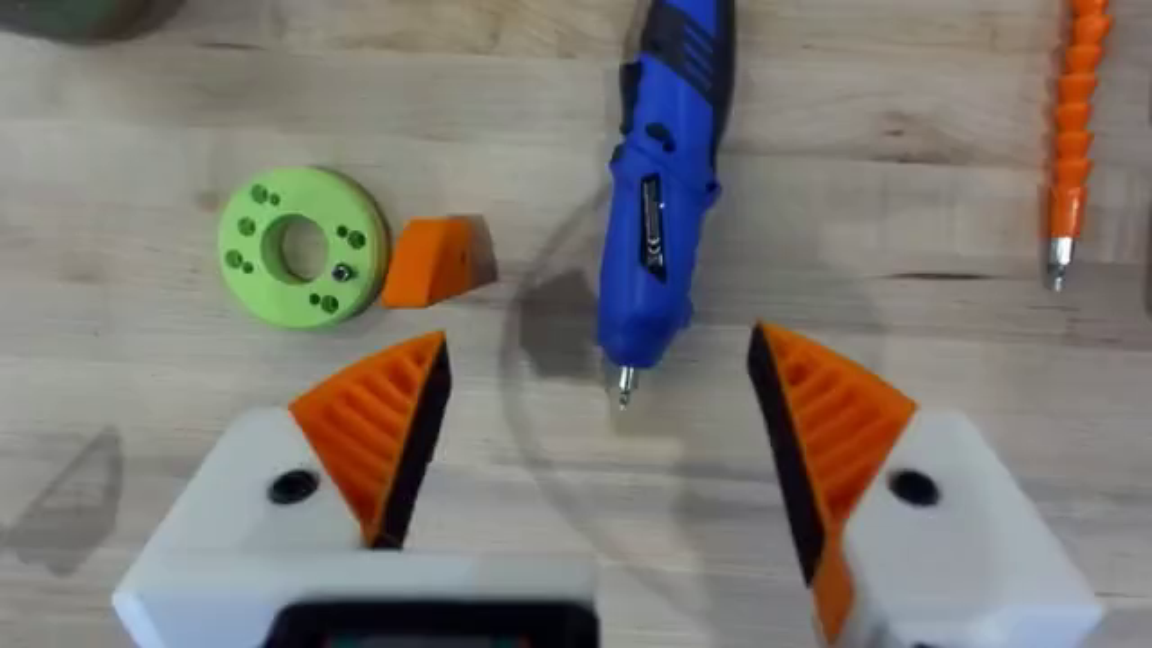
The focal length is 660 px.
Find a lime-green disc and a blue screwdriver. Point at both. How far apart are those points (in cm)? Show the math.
Lime-green disc: pixel (290, 195), depth ~ 34.9 cm
Blue screwdriver: pixel (677, 80), depth ~ 31.3 cm
Offset across the image ~ 20.6 cm
Depth offset = 34.9 - 31.3 = 3.6 cm
Straight-line distance = sqrt(offset across the image**2 + depth offset**2) = sqrt(20.6**2 + 3.6**2) = 20.9 cm
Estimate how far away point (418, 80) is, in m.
0.357
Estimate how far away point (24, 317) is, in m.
0.389
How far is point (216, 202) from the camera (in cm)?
37.3
